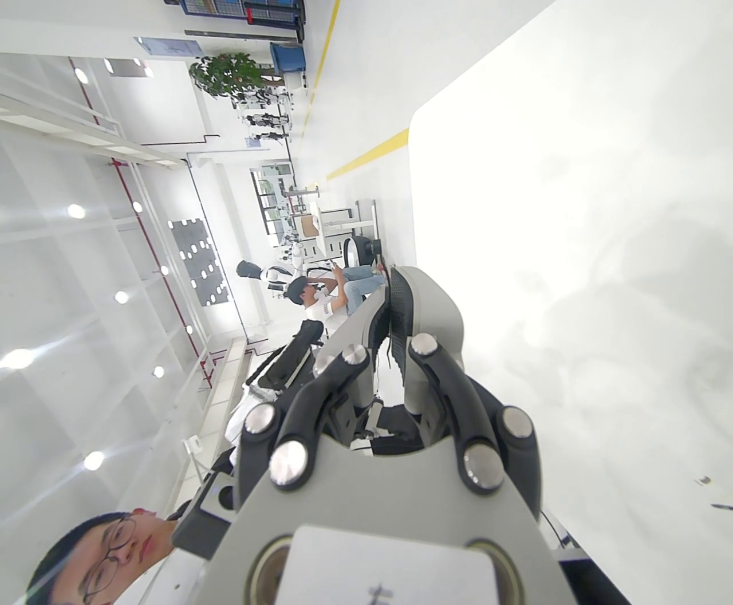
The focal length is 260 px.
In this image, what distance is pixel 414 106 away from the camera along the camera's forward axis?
5.520 ft

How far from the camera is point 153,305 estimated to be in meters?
5.167

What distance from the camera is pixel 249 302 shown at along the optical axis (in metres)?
6.321

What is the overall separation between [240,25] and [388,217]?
415.3 centimetres

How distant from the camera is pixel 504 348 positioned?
375 mm

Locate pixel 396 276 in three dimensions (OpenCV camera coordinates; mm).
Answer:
(4, -3, 119)

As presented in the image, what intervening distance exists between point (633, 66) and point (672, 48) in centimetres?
2.2

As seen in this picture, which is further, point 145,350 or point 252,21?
point 145,350

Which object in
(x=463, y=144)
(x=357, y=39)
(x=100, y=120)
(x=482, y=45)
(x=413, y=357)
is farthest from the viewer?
(x=100, y=120)

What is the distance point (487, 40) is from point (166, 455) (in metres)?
6.830

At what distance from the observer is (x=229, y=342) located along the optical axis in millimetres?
6317

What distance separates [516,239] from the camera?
0.315m

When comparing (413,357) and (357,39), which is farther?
(357,39)

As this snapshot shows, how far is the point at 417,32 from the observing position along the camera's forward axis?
150.8 centimetres

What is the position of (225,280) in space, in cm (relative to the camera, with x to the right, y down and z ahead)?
(-390.7, -5.9, 609.2)

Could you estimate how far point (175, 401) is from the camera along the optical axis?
4.925 metres

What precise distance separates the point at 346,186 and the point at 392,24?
1.992 metres

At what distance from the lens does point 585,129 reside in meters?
0.222

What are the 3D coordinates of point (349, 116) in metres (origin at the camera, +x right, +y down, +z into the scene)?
(-0.456, -1.915, 2.916)

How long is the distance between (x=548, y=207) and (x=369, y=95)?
8.697ft

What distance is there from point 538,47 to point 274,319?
683.1cm

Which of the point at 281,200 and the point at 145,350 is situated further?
the point at 281,200

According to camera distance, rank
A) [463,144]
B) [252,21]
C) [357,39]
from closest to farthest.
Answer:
[463,144] < [357,39] < [252,21]
